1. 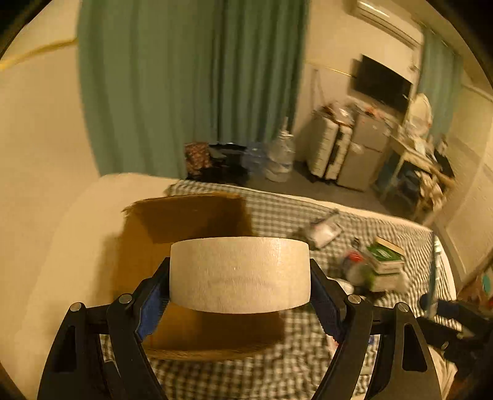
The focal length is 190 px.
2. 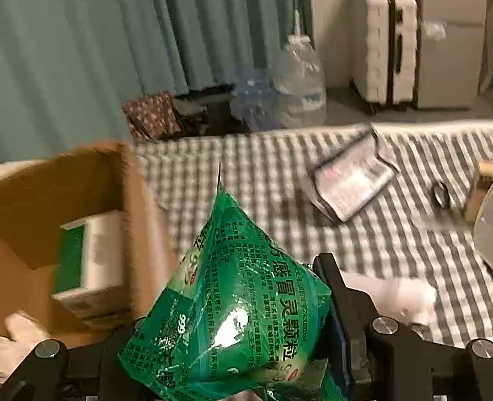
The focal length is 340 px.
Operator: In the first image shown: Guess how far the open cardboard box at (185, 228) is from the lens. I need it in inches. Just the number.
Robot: 15.5
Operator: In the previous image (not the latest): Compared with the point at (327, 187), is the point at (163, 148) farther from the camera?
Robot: No
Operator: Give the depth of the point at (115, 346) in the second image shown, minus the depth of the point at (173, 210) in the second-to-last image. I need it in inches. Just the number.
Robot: -10.8
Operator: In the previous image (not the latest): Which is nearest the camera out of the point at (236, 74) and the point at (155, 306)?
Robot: point at (155, 306)
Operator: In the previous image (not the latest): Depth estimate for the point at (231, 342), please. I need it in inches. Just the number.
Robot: 10.8
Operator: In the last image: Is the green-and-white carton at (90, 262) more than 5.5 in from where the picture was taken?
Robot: Yes
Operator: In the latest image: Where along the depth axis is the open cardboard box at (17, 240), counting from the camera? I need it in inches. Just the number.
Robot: 13.3
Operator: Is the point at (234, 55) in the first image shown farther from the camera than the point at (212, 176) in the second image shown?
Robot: Yes
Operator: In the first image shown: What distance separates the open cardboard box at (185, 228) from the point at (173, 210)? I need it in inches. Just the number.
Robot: 2.3
